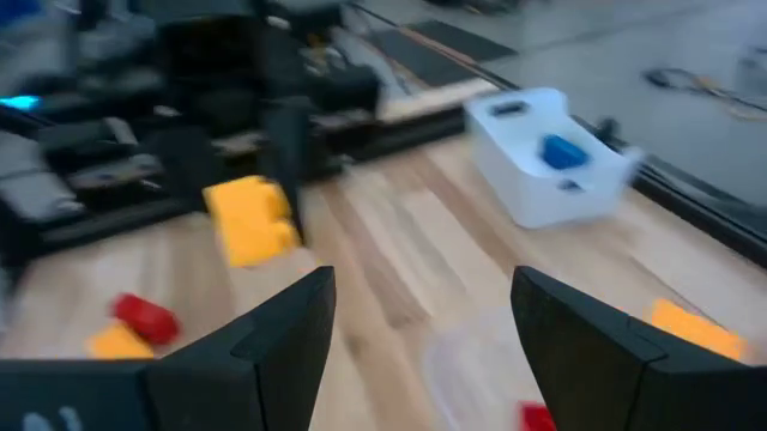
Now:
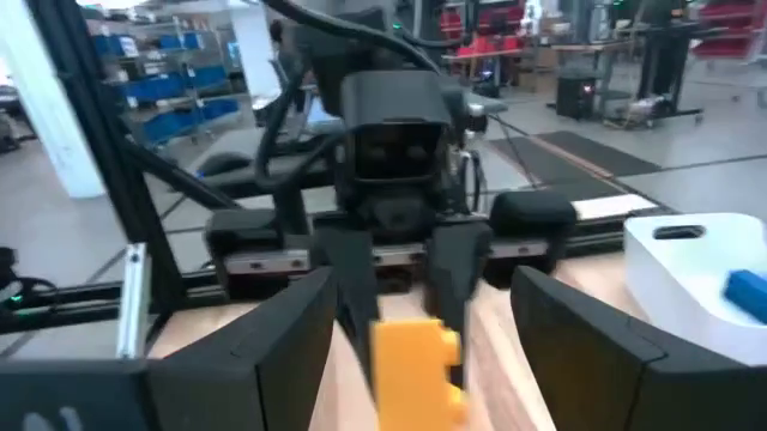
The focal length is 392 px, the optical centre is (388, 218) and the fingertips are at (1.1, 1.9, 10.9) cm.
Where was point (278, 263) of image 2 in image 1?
[126, 171]
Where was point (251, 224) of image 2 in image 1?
[84, 138]
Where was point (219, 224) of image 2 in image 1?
[51, 141]
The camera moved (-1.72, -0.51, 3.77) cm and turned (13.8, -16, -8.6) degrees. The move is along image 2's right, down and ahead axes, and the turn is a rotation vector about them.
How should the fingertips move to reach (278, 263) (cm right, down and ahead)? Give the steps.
Same point in image 1: (126, 171)
Lens distortion: small, but the shift is too small to rely on once the turn is undone
Depth ≈ 20.8 cm
Right of the camera = (x - centre x) · depth / focal length = (278 - 388) · 20.8 / 392 = -5.8 cm
Down from the camera = (y - centre y) · depth / focal length = (263 - 218) · 20.8 / 392 = 2.4 cm
From the fingertips = (right, down, depth) - fingertips = (-5.8, 2.4, 20.8) - (1.1, 1.9, 10.9) = (-6.9, 0.5, 9.9) cm
Is that point where the fingertips would close? no
